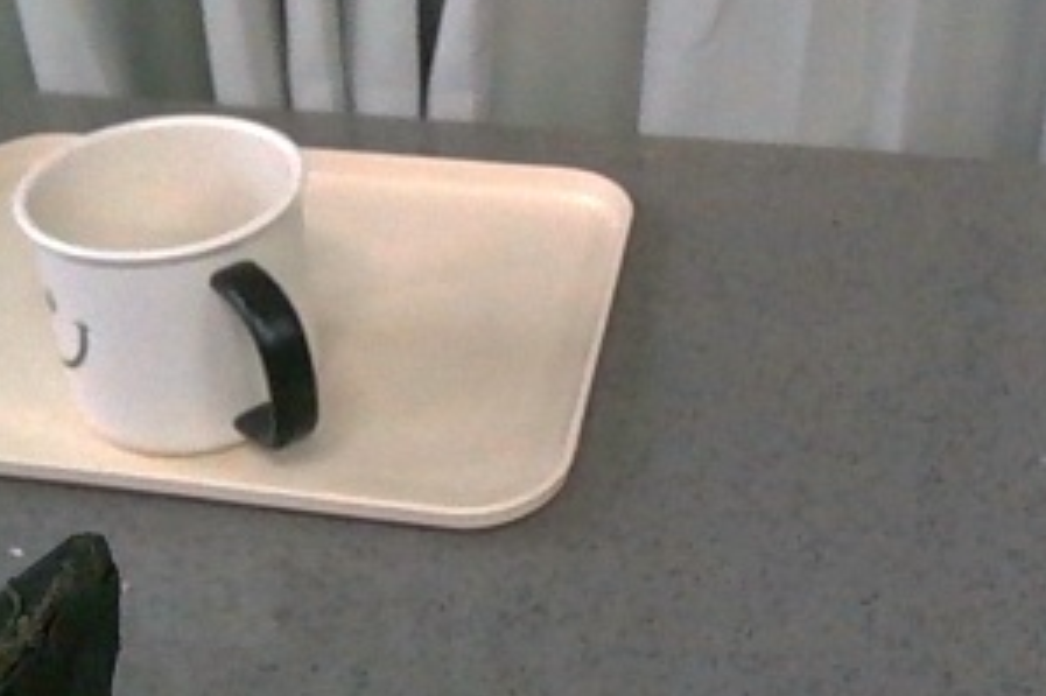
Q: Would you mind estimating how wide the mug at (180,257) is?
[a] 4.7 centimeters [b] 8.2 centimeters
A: b
